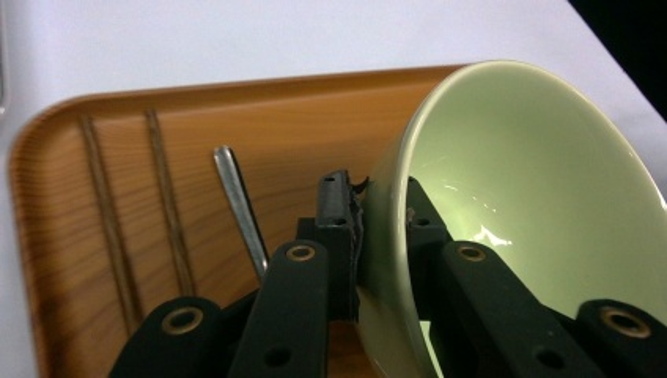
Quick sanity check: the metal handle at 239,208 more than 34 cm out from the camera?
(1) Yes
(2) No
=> (2)
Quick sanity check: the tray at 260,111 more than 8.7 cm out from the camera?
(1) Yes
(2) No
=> (1)
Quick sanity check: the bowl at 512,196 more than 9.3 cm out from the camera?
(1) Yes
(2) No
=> (1)
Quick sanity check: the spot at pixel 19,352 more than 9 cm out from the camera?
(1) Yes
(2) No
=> (1)
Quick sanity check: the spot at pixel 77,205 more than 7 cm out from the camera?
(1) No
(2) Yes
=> (2)
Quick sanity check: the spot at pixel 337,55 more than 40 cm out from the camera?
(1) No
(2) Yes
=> (1)
